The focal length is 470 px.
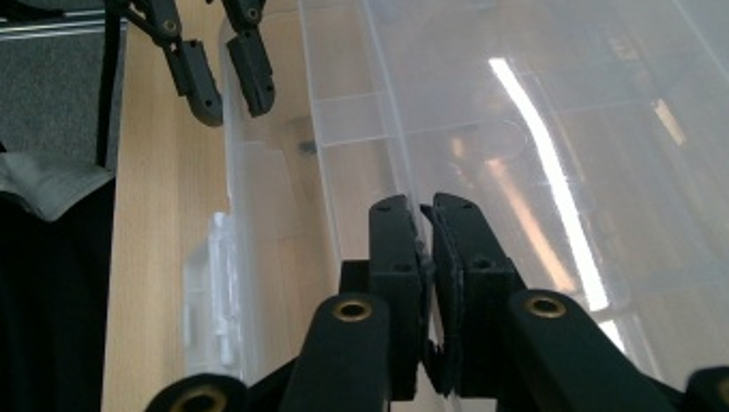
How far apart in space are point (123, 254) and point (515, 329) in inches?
11.04

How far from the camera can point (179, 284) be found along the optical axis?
28.2 centimetres

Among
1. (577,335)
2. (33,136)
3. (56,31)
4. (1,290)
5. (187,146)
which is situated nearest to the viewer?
(577,335)

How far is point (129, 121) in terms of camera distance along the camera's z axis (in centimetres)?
33.8

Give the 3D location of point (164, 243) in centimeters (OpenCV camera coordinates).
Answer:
(-12.4, 2.3, 29.4)

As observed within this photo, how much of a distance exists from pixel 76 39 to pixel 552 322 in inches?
57.94

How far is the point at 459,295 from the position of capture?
0.253 feet

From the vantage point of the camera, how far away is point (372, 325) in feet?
0.22

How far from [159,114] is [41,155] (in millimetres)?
124

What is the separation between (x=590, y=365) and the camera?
0.186 feet

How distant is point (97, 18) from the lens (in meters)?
1.26

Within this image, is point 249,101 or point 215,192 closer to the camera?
point 249,101

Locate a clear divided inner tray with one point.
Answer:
(485, 138)

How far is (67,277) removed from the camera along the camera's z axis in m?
0.32

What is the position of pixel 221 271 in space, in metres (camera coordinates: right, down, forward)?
(-0.054, 0.025, 0.181)

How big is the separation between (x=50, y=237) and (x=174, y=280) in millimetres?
126

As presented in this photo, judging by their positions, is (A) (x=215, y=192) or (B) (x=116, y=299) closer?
(B) (x=116, y=299)

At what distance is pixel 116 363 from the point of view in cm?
26.0
